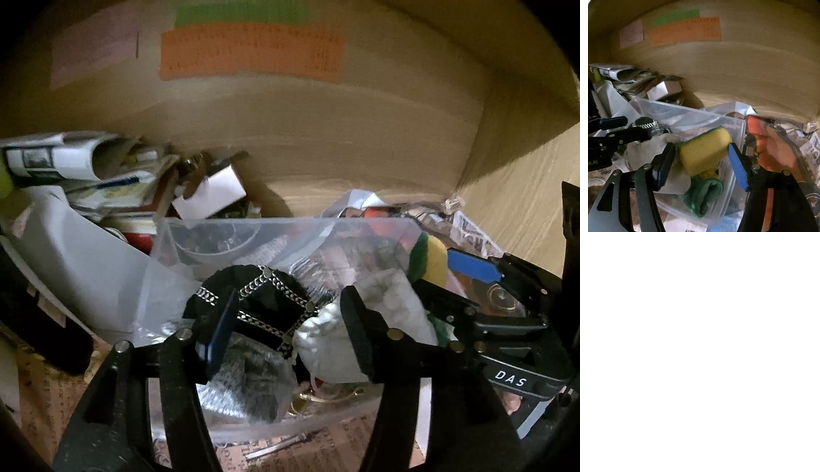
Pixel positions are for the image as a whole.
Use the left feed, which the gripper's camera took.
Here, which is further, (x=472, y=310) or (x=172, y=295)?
(x=172, y=295)

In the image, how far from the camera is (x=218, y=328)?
0.082 meters

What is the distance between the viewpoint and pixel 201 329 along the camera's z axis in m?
0.079

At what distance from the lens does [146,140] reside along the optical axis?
21.2 cm

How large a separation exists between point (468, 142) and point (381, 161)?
219mm

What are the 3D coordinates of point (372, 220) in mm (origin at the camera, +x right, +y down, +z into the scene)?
(85, -15, 219)

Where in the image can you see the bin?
(232,227)

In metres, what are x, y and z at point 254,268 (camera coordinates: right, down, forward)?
(-0.029, 0.028, 0.178)

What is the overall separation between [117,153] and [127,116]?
68 mm

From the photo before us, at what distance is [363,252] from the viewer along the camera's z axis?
0.925ft

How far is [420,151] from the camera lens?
30.6cm

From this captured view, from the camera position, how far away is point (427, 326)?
11.1cm

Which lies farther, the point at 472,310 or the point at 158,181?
the point at 158,181

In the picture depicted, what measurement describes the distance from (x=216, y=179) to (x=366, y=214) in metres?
0.256

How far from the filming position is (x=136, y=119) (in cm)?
19.0

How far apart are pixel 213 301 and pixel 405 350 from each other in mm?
130

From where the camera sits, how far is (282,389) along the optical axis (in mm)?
97

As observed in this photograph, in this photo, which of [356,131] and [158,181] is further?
[356,131]
